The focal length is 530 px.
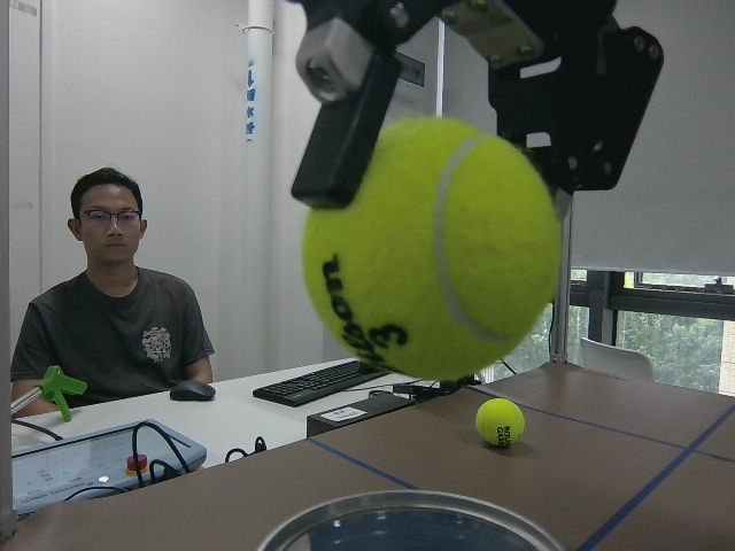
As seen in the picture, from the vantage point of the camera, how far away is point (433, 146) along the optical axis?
0.439 ft

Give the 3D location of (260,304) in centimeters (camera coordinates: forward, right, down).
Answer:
(260.2, -52.4, 13.2)

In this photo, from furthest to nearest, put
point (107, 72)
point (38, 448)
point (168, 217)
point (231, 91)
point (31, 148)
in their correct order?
point (231, 91) → point (168, 217) → point (107, 72) → point (31, 148) → point (38, 448)

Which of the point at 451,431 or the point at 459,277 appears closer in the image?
the point at 459,277

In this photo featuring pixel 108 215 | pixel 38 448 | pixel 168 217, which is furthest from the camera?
pixel 168 217

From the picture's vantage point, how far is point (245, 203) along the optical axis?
2.601 meters

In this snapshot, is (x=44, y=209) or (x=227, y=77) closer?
(x=44, y=209)

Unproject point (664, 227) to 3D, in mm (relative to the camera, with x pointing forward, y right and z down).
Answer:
(2338, 1304, -219)

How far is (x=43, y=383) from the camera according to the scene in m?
1.046

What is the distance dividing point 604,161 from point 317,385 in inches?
49.30

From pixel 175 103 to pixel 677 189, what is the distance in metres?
2.310

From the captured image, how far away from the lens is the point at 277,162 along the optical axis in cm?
258.9

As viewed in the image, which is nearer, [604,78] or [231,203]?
[604,78]

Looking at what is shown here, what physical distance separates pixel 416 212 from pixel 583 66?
9.5cm

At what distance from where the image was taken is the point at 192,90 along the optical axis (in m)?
2.587

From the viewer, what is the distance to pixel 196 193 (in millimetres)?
2643

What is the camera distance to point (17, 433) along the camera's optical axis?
1010mm

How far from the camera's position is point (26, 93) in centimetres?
212.3

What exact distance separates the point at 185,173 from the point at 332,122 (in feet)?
8.702

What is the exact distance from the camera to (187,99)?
8.455 feet

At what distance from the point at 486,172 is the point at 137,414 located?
1.186 metres

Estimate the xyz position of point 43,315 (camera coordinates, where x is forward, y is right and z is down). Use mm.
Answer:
(1383, -843, 97)

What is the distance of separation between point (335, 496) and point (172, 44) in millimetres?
2496
